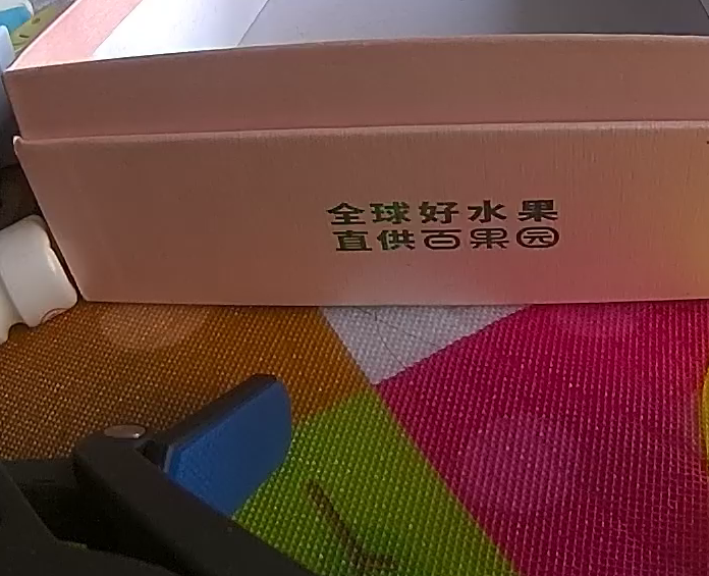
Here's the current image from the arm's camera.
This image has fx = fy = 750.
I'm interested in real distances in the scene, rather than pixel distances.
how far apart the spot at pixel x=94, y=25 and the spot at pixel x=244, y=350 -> ~8.4 cm.
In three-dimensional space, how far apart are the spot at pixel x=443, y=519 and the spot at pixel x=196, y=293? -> ~8.2 cm.
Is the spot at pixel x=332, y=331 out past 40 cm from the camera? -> No.
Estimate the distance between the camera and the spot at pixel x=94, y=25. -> ~16.7 cm.
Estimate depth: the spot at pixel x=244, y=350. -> ~17.8 cm.
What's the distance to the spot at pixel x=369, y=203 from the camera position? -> ~15.7 cm.
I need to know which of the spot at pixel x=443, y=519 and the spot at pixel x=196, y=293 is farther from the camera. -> The spot at pixel x=196, y=293.
